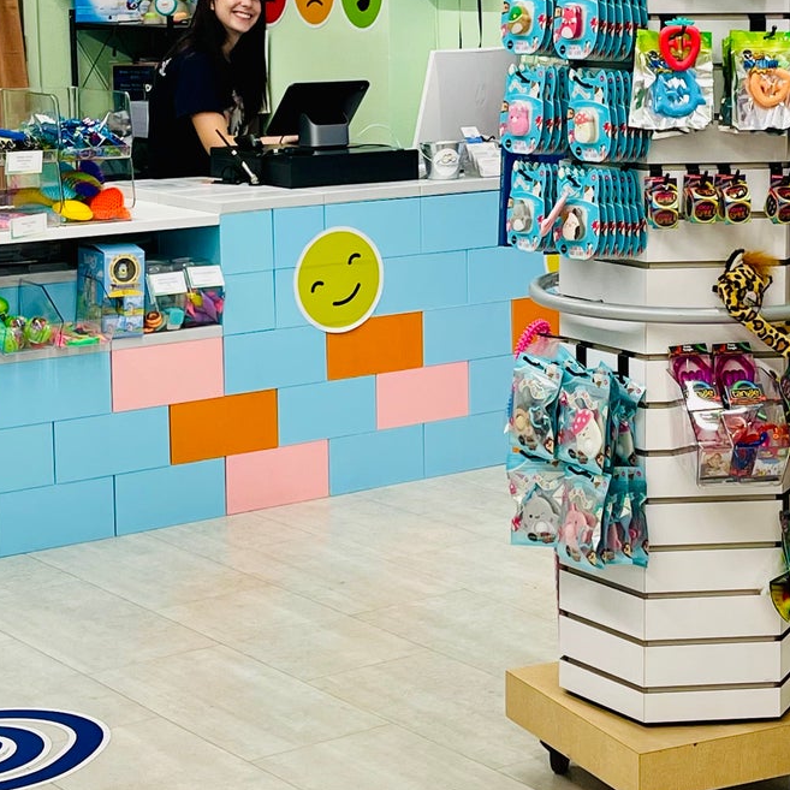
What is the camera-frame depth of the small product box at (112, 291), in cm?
561.3
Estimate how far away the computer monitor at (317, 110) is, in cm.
646.1
